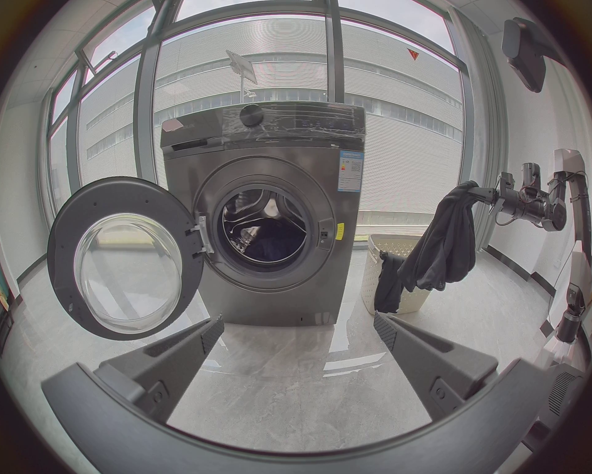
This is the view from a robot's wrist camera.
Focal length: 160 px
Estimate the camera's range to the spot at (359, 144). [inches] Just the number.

14.5

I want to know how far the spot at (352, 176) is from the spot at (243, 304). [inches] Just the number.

23.6

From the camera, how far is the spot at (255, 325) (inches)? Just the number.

26.0

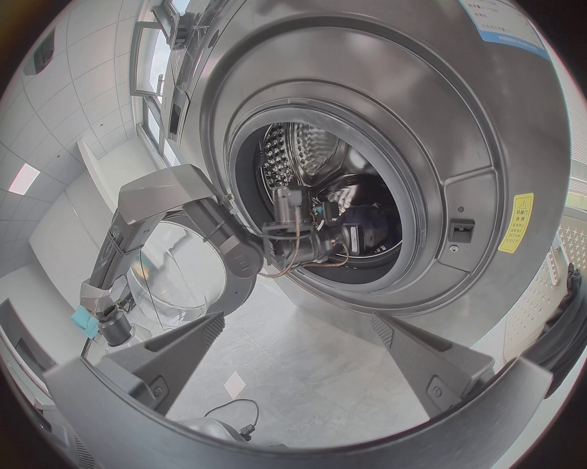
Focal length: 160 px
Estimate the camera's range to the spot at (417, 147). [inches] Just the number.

3.4

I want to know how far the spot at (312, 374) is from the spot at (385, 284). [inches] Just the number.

17.4

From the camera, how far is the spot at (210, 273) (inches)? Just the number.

14.6

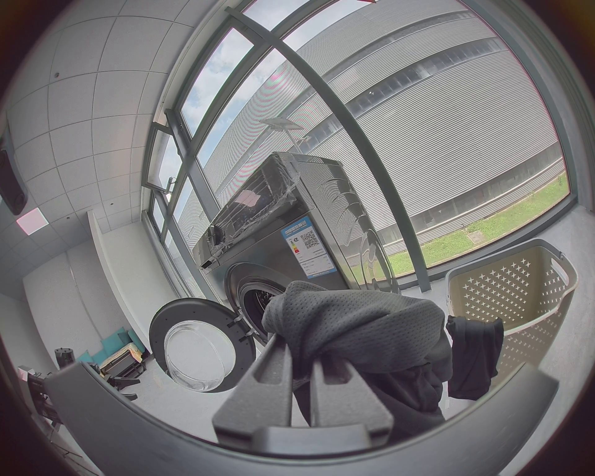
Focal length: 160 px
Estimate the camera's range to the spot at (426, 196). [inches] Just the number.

29.6

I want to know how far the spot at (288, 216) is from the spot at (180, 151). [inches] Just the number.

79.7

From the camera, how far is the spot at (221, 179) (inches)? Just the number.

57.7

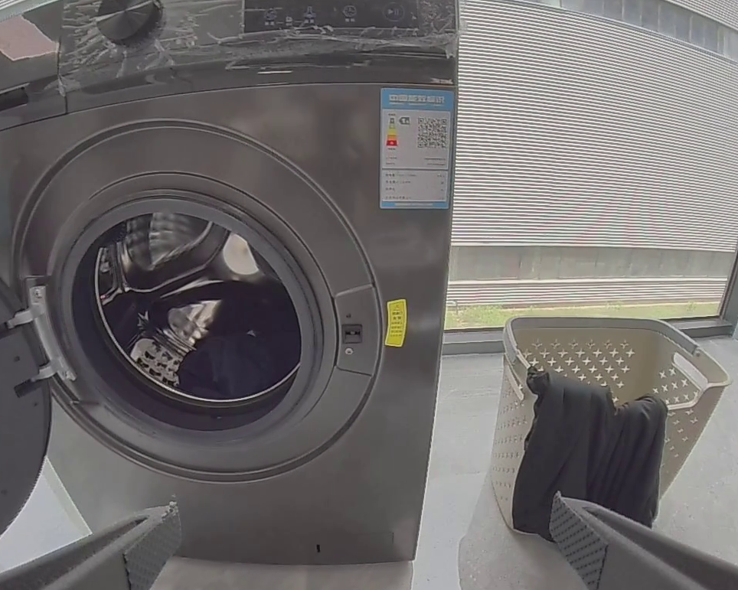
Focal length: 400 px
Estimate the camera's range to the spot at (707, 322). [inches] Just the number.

55.5

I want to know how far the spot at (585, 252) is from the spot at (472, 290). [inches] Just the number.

16.9

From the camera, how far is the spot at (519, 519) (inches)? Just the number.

20.9

